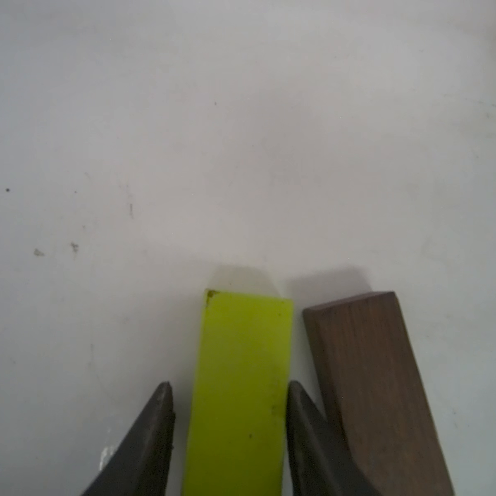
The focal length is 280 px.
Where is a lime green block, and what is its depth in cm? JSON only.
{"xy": [236, 431], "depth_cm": 8.2}
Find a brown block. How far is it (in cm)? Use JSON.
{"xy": [363, 355], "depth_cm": 9.0}
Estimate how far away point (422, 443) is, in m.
0.086
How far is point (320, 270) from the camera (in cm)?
10.8
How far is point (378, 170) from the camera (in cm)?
11.5
